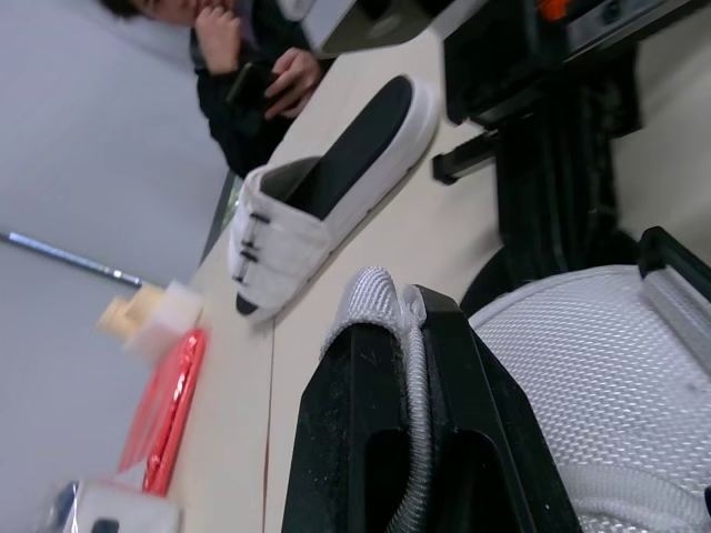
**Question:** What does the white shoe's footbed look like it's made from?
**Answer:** The dark footbed looks like foam or rubber.

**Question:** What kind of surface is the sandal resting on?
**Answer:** A pale, cream-colored tabletop

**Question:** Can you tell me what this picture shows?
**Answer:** A white slide sandal with a dark footbed lies on a pale tabletop among black equipment, a white mesh item and a red package, while a person in dark clothes holds a phone nearby.

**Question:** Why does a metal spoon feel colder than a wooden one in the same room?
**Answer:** Metal conducts heat away from your hand faster than wood does, so it feels colder at the same temperature.

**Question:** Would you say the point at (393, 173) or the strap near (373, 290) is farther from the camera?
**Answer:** The point at (393, 173).

